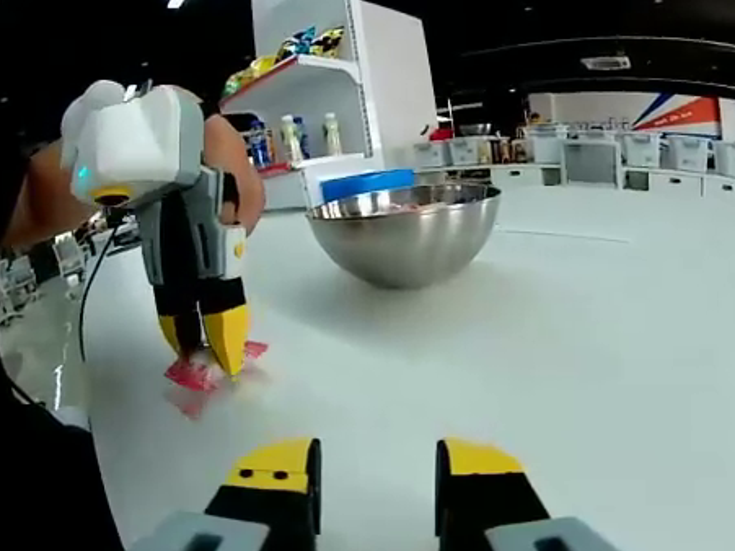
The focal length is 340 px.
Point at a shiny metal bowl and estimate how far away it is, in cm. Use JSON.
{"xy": [411, 237], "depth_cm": 26.9}
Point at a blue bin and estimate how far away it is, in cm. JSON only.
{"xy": [359, 183], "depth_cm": 100.0}
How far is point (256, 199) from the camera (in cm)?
23.5
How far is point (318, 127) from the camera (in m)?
1.318
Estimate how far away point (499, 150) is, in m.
2.384
